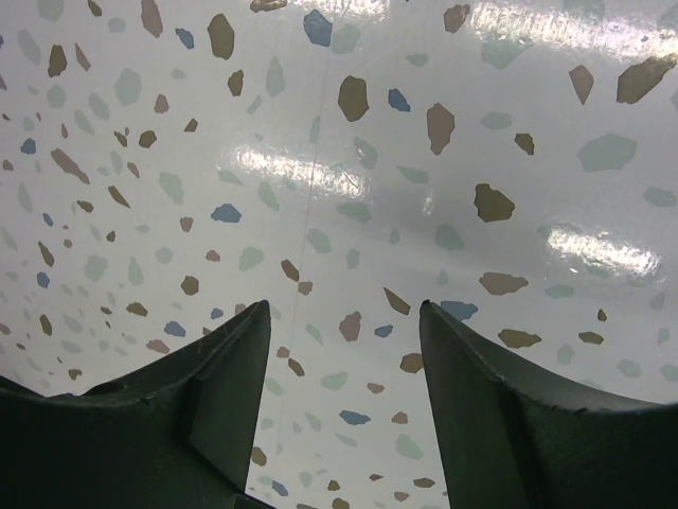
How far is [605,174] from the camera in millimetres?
164

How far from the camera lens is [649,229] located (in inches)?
6.56

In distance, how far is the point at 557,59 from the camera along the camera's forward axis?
0.155 m

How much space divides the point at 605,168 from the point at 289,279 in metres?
0.160

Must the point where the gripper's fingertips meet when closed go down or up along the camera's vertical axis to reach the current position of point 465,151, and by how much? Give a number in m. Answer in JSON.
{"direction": "up", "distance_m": 0.065}

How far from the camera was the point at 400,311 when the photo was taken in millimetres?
220

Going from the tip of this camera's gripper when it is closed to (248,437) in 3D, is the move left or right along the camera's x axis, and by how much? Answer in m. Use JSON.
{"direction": "left", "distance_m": 0.026}

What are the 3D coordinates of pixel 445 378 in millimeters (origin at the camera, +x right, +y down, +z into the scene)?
(26, 31, 110)

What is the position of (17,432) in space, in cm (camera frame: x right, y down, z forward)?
(-3.2, 1.7, 4.0)

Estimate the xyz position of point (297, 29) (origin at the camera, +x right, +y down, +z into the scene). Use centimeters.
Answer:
(-2.2, -10.2, 18.2)

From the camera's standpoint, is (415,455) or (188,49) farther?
(415,455)

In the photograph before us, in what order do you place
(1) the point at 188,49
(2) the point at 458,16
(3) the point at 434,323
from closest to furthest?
1. (3) the point at 434,323
2. (2) the point at 458,16
3. (1) the point at 188,49

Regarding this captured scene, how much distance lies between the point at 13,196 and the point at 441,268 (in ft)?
0.973

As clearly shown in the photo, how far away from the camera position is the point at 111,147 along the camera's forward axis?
0.242 m

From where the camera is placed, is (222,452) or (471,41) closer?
(222,452)

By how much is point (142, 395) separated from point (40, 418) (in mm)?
27

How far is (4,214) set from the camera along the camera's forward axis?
299 millimetres

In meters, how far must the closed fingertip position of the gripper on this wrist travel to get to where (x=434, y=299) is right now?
0.076

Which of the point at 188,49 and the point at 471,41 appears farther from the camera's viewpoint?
the point at 188,49

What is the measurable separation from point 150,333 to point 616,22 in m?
0.309

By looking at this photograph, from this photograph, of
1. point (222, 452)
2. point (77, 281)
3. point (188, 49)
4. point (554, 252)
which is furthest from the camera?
point (77, 281)

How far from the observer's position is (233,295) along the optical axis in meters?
0.255

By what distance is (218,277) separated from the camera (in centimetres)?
25.3

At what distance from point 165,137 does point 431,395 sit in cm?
19.3

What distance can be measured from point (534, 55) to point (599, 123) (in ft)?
0.118

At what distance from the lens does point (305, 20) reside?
0.180 m

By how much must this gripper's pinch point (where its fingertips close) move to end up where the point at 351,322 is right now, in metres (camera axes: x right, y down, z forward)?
(0.003, 0.017, 0.084)
